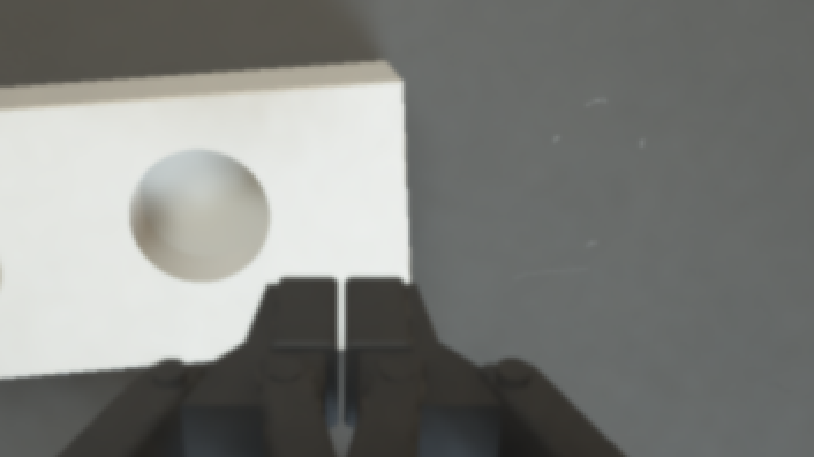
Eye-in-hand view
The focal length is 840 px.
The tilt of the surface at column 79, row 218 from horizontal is 0°.
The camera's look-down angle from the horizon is 69°.
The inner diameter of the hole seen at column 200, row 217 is 0.028 m.
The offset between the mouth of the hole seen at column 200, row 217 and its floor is 0.015 m.
